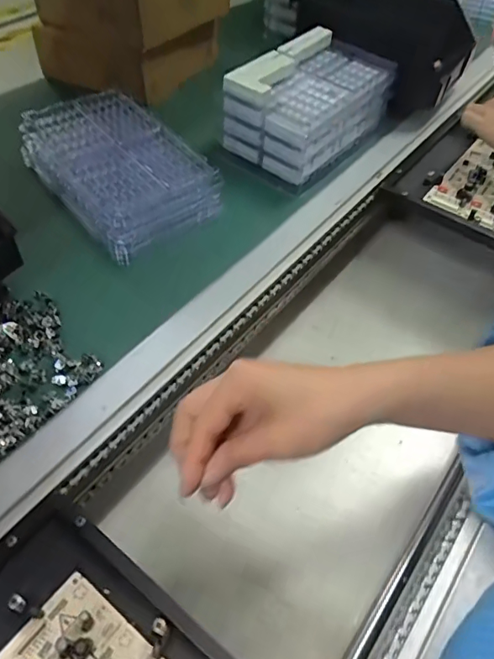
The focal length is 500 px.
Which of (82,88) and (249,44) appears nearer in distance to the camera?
(82,88)

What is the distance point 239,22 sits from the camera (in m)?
0.80

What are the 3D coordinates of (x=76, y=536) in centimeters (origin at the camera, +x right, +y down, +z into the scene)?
(-11.5, 13.9, 33.5)

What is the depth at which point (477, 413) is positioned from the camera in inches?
12.83

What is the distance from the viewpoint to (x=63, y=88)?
683mm

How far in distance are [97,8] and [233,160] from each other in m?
0.22

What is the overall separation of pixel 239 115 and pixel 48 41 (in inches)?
11.66

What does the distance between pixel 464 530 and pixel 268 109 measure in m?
0.44

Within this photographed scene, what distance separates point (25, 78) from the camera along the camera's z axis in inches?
27.17

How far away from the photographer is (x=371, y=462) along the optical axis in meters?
0.49

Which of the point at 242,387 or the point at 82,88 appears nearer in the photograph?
the point at 242,387

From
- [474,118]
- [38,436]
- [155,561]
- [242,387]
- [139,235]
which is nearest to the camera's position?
[242,387]

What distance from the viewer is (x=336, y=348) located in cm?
57.9

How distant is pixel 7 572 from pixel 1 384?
14.2 cm

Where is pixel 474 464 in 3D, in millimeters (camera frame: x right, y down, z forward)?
(164, 97, 357)

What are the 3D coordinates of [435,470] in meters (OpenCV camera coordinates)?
(0.185, 0.139, 0.488)

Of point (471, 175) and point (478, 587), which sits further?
point (471, 175)

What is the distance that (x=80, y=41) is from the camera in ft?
2.03

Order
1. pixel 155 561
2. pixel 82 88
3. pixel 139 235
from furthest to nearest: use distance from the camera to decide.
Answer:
pixel 82 88, pixel 139 235, pixel 155 561

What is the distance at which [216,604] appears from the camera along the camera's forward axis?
16.35 inches

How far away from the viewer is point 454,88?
27.03 inches

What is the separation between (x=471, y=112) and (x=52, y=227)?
501 millimetres

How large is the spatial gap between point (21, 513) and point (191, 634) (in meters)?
0.14
